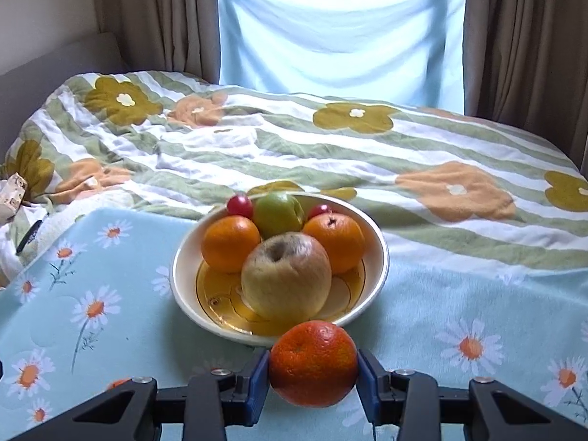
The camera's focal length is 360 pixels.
Q: Would the camera flash's light be stronger by the time it reached the reddish orange at 314,361 than at the mandarin at 230,238?
A: yes
Q: With pixel rows counted downward from the top edge, which has the smaller row number, the mandarin at 230,238 or the reddish orange at 314,361?
A: the mandarin
